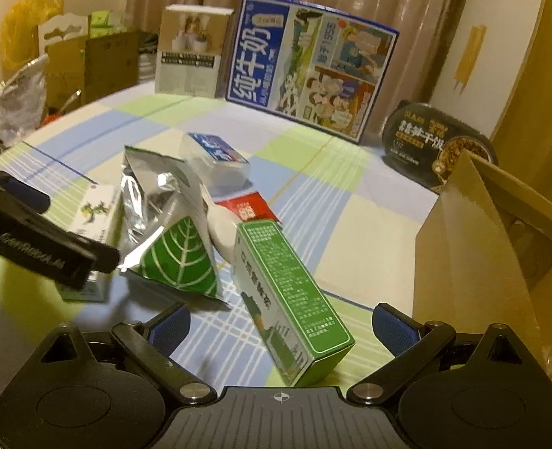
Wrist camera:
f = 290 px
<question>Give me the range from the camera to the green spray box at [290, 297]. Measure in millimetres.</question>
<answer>The z-distance from the camera to the green spray box at [290, 297] is 167mm.</answer>
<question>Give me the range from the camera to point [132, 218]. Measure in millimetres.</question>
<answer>The z-distance from the camera to point [132, 218] is 242mm.</answer>
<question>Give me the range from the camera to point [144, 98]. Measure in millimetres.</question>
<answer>The z-distance from the camera to point [144, 98] is 492mm.</answer>
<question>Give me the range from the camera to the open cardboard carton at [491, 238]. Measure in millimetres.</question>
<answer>The z-distance from the camera to the open cardboard carton at [491, 238] is 146mm.</answer>
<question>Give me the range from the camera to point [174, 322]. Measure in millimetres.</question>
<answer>The z-distance from the camera to point [174, 322] is 105mm.</answer>
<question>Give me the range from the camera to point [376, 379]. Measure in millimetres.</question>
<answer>The z-distance from the camera to point [376, 379] is 60mm.</answer>
